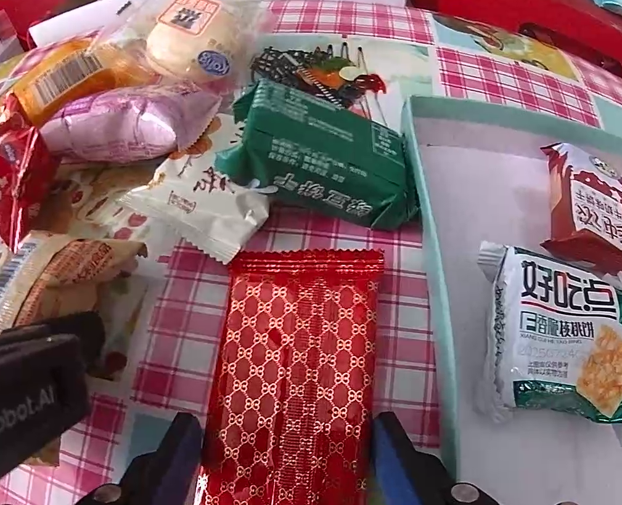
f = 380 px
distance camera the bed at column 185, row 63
no bed in this image
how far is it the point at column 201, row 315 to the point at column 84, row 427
6.7 centimetres
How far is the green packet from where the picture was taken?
13.5 centimetres
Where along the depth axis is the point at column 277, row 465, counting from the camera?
10.5 centimetres
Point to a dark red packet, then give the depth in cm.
column 592, row 207, 13.8 centimetres
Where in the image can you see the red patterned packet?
column 293, row 411
